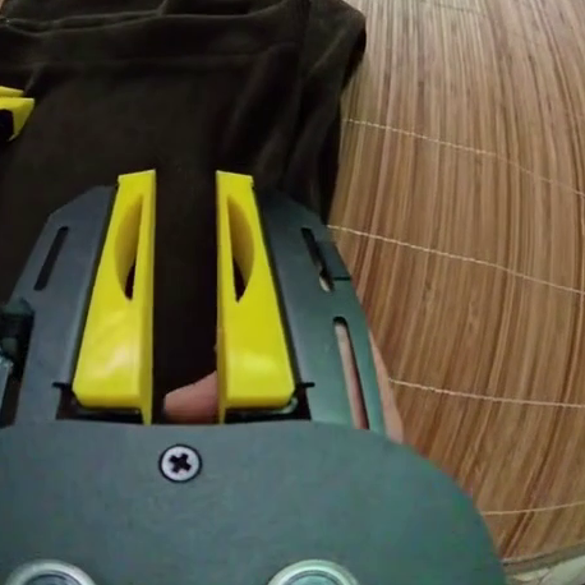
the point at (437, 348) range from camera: 7 in
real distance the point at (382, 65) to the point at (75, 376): 9 in
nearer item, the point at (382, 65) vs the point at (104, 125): the point at (104, 125)
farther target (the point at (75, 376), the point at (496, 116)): the point at (496, 116)
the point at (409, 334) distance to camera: 7 in
